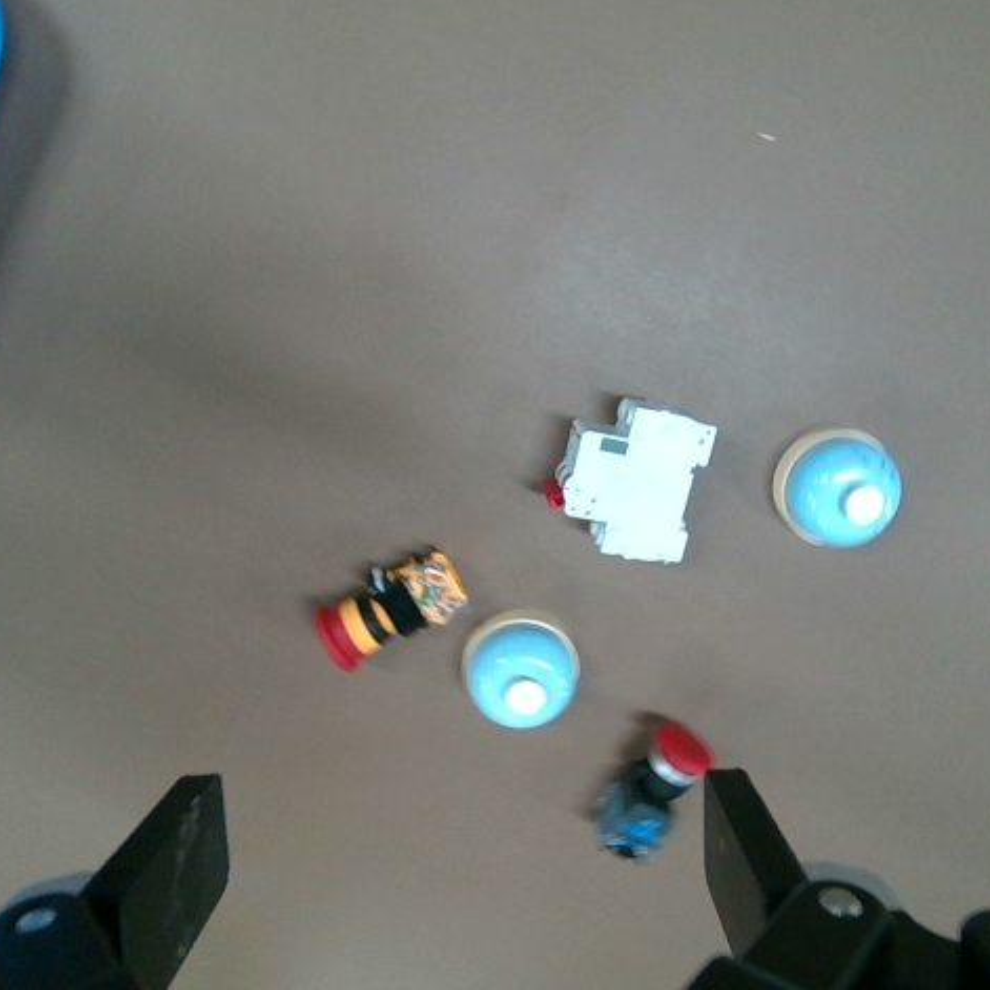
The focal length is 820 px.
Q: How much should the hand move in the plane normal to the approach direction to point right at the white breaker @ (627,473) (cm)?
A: right by 6.8, up by 3.9
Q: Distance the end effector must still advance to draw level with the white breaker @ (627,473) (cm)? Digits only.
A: 24.8
